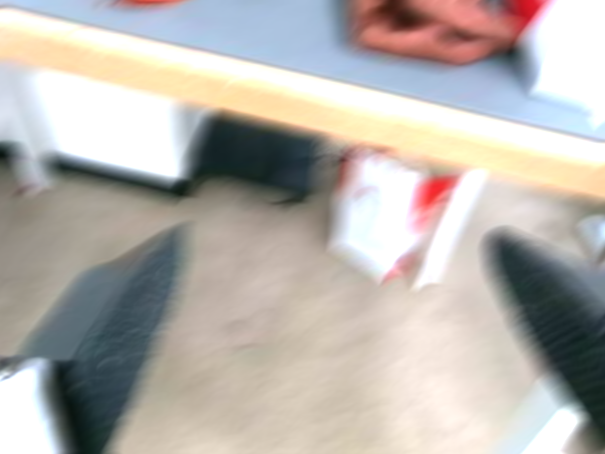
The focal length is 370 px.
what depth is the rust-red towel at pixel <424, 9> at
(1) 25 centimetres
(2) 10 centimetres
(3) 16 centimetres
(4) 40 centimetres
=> (1) 25 centimetres
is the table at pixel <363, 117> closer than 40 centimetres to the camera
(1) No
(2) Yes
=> (2) Yes
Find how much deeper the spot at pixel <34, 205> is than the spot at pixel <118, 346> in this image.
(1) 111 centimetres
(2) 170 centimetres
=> (1) 111 centimetres
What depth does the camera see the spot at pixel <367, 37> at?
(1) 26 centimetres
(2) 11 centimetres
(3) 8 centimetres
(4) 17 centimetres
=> (1) 26 centimetres
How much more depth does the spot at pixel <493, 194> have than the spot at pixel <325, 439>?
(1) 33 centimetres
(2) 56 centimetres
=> (2) 56 centimetres
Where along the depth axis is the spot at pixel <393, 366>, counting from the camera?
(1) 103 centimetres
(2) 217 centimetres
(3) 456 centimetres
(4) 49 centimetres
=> (1) 103 centimetres
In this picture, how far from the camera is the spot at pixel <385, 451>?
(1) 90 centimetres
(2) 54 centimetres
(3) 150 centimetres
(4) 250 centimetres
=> (1) 90 centimetres
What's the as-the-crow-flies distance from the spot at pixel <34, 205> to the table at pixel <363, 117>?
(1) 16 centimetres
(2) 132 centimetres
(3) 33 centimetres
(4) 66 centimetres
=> (2) 132 centimetres
